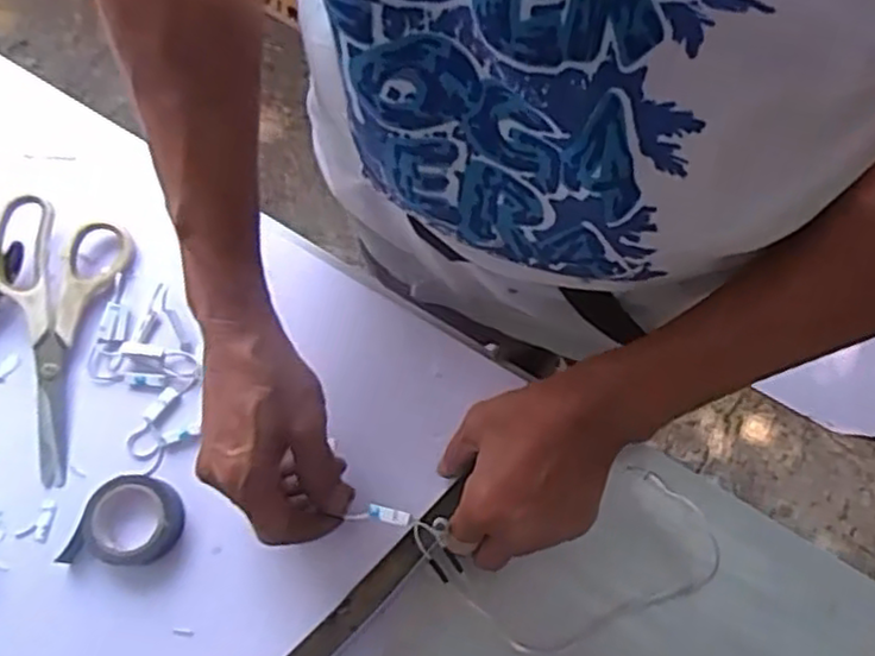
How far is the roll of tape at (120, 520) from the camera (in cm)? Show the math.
Endpoints: (55, 560), (183, 502)
Physical size ~ 8.8 cm
Size in pixels = sqrt((183 - 55)**2 + (560 - 502)**2) = 141 px
Focal length ~ 800 px
Depth = focal length * physical size / size in pixels = 800 * 8.8 / 141 = 49.9 cm
